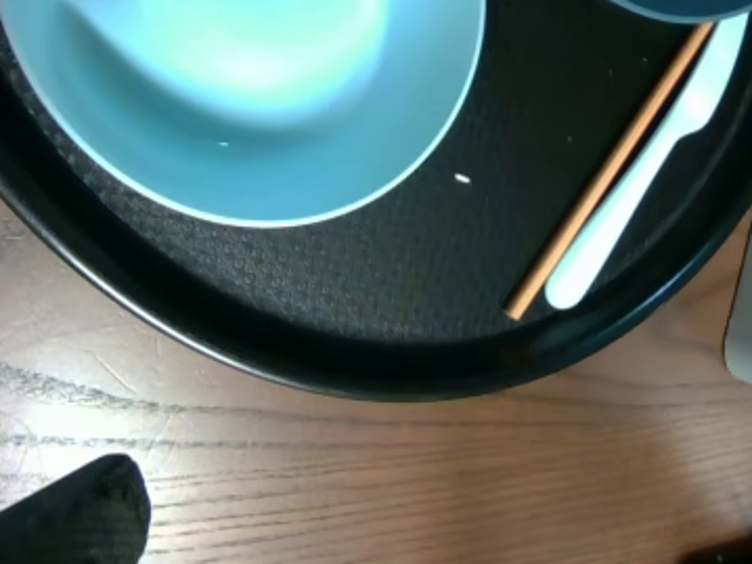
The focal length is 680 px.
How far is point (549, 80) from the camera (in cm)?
27.1
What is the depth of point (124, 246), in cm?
20.1
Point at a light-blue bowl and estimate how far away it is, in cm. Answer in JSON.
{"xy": [241, 5], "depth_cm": 20.5}
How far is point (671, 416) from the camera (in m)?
0.37
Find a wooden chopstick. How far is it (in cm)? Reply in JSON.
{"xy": [581, 212], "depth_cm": 29.0}
